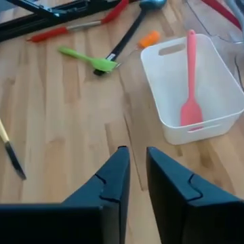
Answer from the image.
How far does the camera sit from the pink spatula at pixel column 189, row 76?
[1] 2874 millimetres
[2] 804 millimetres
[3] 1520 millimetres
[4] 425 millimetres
4

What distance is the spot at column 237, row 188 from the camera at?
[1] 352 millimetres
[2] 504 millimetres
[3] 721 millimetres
1

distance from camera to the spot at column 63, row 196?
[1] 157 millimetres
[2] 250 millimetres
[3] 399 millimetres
3

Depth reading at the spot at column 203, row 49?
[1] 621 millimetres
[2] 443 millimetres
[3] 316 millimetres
2

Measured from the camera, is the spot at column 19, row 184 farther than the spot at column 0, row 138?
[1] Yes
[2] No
2

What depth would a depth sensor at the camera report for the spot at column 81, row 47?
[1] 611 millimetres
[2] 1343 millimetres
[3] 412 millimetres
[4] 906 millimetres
1

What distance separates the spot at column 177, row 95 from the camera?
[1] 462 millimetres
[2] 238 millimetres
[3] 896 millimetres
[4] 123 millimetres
1

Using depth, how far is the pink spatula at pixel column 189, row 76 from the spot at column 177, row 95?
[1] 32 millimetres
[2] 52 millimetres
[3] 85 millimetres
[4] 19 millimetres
2

